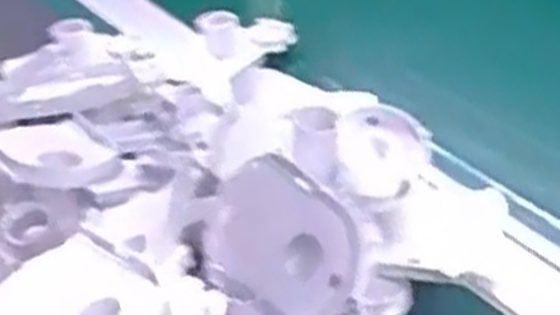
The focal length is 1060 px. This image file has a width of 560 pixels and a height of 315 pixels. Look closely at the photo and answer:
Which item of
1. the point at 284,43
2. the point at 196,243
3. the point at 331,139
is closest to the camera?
the point at 196,243

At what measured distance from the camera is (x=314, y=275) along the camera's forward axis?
521 mm

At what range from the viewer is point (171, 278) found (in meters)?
0.48

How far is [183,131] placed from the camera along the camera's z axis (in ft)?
2.10

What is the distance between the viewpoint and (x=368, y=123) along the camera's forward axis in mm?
637

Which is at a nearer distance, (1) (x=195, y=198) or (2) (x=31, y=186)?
(1) (x=195, y=198)

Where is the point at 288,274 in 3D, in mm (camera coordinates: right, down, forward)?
(4, 57, 519)

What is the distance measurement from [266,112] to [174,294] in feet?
0.53

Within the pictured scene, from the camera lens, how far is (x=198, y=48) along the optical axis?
0.80 metres

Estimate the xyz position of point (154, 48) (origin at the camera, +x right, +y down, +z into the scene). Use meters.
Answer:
(-0.092, -0.080, 0.800)

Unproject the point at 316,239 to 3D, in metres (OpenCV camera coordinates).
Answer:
(0.018, 0.040, 0.517)

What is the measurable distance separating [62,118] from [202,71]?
6.49 inches

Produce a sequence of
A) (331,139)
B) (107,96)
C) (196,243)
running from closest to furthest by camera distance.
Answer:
1. (196,243)
2. (331,139)
3. (107,96)

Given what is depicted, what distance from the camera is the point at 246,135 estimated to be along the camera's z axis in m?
0.58

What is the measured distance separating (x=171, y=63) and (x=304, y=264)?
1.050 feet

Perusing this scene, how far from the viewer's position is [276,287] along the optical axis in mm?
514

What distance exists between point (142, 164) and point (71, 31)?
266mm

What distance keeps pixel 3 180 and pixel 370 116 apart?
0.22 m

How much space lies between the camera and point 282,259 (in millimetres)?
515

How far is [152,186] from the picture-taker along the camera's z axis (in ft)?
1.84

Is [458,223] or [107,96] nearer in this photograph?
[458,223]

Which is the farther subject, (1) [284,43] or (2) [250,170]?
(1) [284,43]

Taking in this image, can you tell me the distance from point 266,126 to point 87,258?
14.1 centimetres
